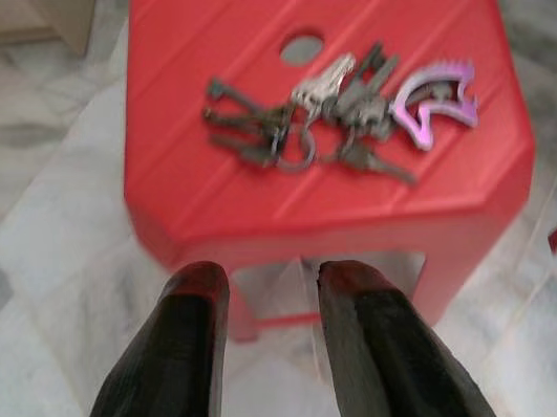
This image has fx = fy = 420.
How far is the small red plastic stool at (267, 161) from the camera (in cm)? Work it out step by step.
Actual size ~ 27.8 cm
Endpoints: (124, 161), (532, 161)
Size in the image = 532 - 124 = 408 px
Depth = focal length * actual size / size in the image = 420 * 27.8 / 408 = 28.6 cm
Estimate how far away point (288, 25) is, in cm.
31.9
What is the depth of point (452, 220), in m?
0.274
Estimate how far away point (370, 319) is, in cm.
6.7
